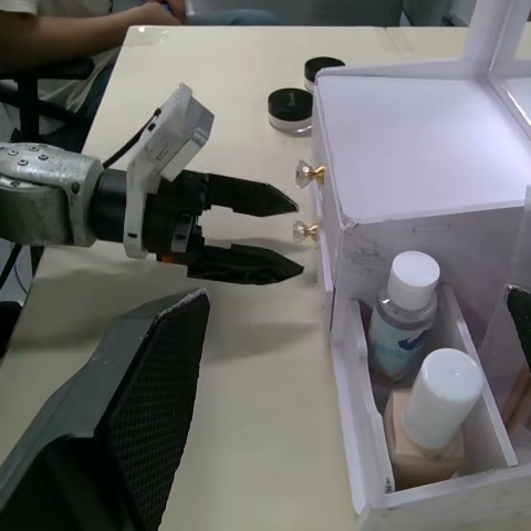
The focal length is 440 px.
**Approaching the gold knob to sweep it over to the white cap at pixel column 415, row 271: come at it from the right or left, in camera terms?
a) left
b) right**
a

**If objects in the photo were listed from top to bottom, which of the white cap at pixel column 415, row 271 or the gold knob would come later?
a) the white cap
b) the gold knob**
a

**Sweeping the gripper from the image's left edge toward its right edge, which object does it meet first, the white cap at pixel column 415, row 271 or the gold knob?
a) the white cap
b) the gold knob**
b

**If the image is revealed gradually from the bottom up, which of the white cap at pixel column 415, row 271 or the gold knob appears first?
a) the white cap
b) the gold knob**
a

